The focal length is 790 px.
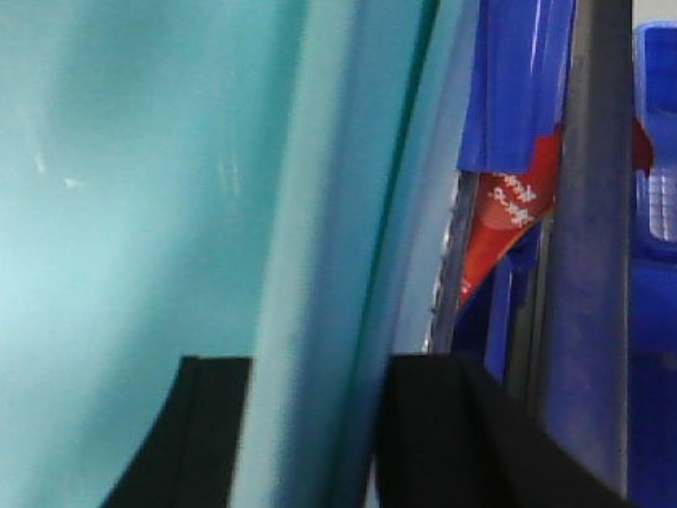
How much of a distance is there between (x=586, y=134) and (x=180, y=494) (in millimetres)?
394

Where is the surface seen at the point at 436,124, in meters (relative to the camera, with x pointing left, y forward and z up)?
(-0.015, 0.121, 0.020)

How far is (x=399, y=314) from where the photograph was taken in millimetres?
112

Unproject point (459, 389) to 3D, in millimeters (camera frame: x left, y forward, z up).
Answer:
(-15, 102, -17)

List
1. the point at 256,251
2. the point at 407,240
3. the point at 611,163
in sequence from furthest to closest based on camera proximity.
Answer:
1. the point at 611,163
2. the point at 256,251
3. the point at 407,240

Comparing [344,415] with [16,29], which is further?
[16,29]

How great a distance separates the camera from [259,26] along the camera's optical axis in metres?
0.192

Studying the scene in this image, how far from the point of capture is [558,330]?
0.388 m

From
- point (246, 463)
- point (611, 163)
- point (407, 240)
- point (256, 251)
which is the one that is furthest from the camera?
point (611, 163)

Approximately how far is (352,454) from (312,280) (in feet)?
0.080

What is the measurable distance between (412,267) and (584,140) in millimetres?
344

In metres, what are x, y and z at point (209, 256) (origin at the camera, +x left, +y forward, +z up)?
(0.031, 0.189, -0.001)

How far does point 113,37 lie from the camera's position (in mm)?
191

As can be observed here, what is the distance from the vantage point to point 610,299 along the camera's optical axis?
39.5 centimetres

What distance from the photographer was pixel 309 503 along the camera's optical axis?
0.097 m

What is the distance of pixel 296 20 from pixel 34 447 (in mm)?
124

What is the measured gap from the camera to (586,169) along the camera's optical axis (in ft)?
1.412

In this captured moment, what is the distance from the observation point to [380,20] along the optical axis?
10.1 centimetres

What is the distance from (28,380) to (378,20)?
14.3 cm

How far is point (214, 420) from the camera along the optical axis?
0.303 feet

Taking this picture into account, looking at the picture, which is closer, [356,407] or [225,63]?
[356,407]

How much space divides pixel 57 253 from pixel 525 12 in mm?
246

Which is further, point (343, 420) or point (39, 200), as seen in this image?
point (39, 200)
